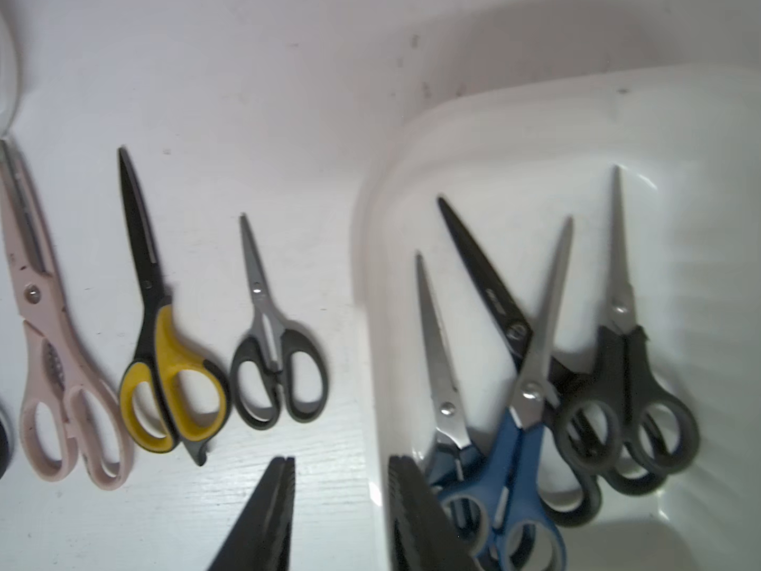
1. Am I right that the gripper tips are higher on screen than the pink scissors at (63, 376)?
No.
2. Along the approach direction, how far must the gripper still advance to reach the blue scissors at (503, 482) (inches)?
About 2.1 in, forward only.
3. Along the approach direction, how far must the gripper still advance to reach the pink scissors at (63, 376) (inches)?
About 4.5 in, forward only.
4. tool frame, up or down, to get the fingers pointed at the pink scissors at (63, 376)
It's down in the gripper's frame.
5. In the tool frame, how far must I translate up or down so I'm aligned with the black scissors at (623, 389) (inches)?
The gripper should go 1.4 in down.
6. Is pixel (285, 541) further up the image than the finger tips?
No.
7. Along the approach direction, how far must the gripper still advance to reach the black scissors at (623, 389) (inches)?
About 2.7 in, forward only.
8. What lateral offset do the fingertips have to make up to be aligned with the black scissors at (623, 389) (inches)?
Should be 5.5 in right.
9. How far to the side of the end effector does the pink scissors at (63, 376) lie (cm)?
That's 17.8 cm left.
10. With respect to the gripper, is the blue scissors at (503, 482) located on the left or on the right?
Easy: right.
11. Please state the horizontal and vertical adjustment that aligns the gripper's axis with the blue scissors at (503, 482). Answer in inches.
It's 3.3 in right and 3.1 in down.
